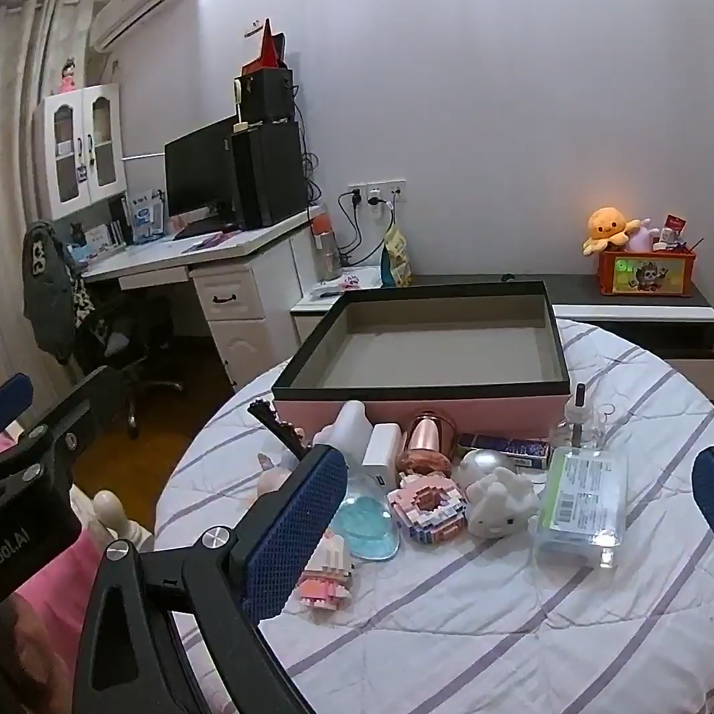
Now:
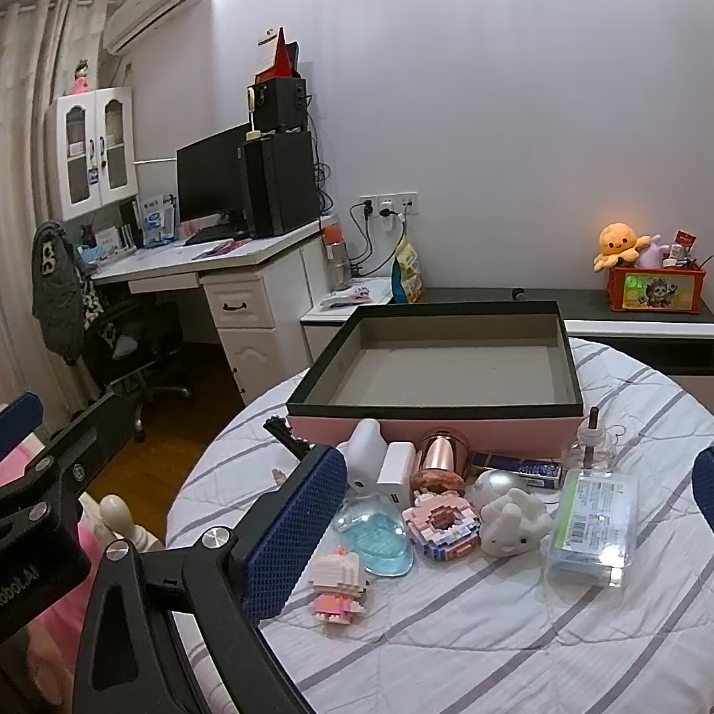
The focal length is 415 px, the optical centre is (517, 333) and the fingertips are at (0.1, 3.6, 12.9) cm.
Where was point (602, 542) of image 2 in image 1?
[591, 522]
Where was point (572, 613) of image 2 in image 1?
[561, 595]
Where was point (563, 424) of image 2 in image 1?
[550, 403]
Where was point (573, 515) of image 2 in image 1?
[561, 494]
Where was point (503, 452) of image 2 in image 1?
[490, 432]
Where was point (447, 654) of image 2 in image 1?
[434, 638]
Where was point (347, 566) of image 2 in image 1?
[332, 549]
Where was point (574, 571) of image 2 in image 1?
[563, 552]
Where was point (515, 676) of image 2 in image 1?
[503, 661]
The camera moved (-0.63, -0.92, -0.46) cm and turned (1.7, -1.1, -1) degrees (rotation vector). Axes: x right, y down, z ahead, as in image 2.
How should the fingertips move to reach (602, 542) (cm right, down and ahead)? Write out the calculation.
Same point in image 1: (591, 522)
Lens distortion: too large to triangulate
Depth ≈ 24.7 cm
Right of the camera ≈ 5.7 cm
Down from the camera ≈ 14.0 cm
From the fingertips = (right, down, depth) - fingertips = (5.7, 14.0, 24.7) - (0.1, 3.6, 12.9) = (5.6, 10.4, 11.8) cm
Between the fingers? no
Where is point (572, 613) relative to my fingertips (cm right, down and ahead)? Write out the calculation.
Same point in image 1: (561, 595)
Lens distortion: too large to triangulate
Depth ≈ 22.5 cm
Right of the camera ≈ 3.6 cm
Down from the camera ≈ 18.4 cm
From the fingertips = (right, down, depth) - fingertips = (3.6, 18.4, 22.5) - (0.1, 3.6, 12.9) = (3.5, 14.8, 9.6) cm
Between the fingers? no
